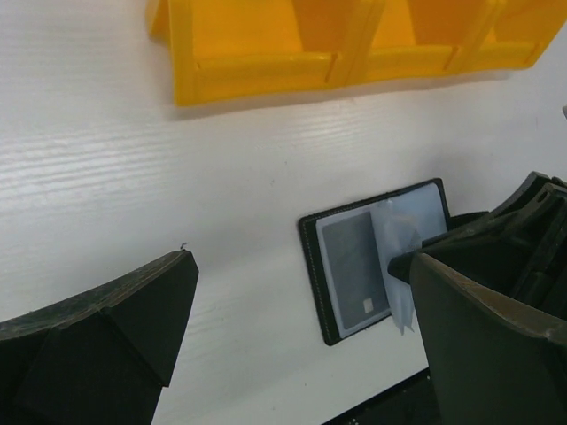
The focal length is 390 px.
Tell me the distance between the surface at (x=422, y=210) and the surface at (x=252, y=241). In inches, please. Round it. 6in
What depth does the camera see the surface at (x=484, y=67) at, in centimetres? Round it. 34cm
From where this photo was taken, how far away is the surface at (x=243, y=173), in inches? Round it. 11in
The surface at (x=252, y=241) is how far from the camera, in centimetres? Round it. 27cm
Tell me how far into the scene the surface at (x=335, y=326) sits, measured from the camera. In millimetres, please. 297mm
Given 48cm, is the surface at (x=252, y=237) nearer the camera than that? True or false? true
